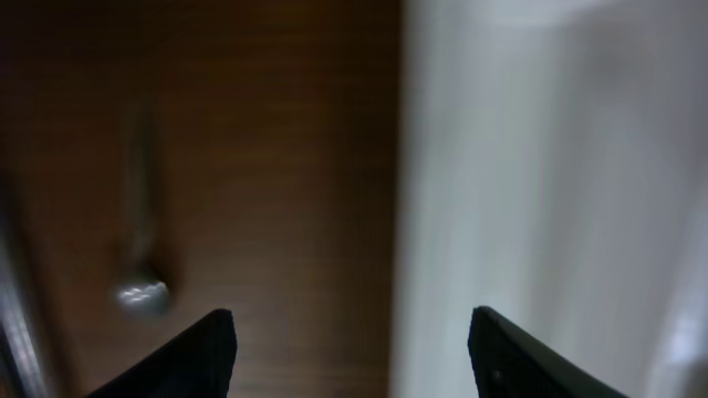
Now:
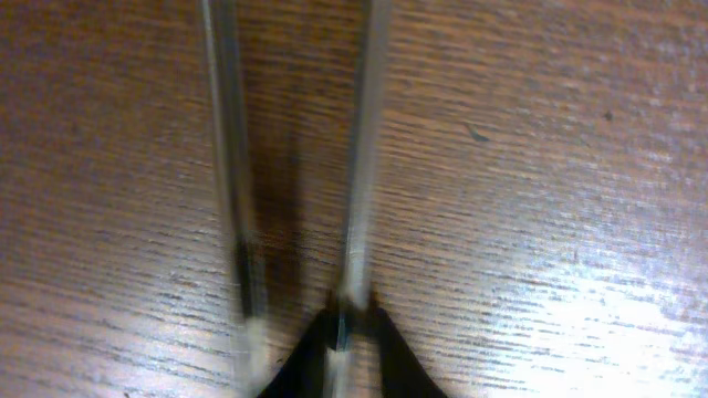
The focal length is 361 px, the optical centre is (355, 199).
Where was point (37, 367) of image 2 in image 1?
out of view
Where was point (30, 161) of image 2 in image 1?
out of view
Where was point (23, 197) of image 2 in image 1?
out of view
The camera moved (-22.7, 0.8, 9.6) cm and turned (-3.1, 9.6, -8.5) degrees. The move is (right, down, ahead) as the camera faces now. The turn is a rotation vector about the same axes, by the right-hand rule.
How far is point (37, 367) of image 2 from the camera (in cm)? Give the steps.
Same point in image 1: out of view, so can't triangulate
Depth ≈ 11.0 cm
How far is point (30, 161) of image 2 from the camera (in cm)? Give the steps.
Same point in image 1: out of view, so can't triangulate
Depth ≈ 9.1 cm
